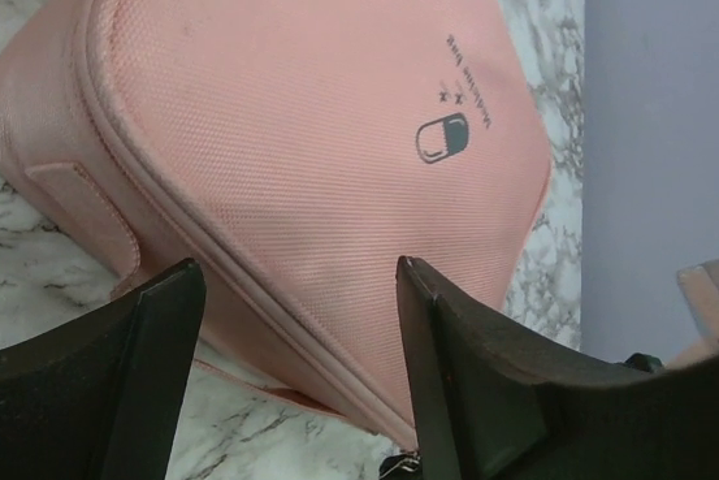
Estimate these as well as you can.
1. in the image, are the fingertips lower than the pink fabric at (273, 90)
yes
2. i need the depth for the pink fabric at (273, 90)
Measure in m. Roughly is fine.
approx. 0.16 m
